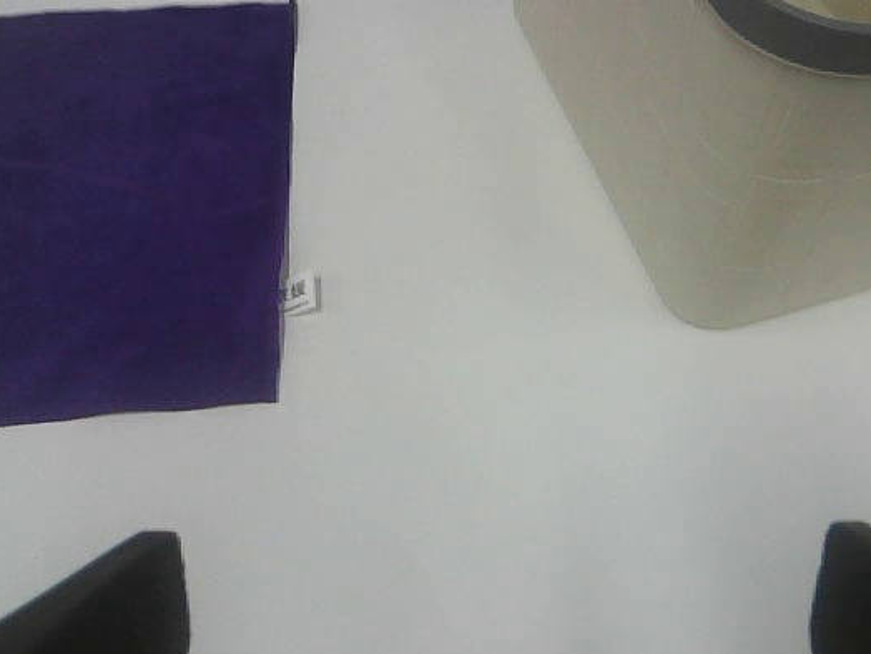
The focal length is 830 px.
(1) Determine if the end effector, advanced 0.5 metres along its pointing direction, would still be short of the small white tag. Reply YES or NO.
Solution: NO.
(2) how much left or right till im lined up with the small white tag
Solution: Left: 0.101 metres.
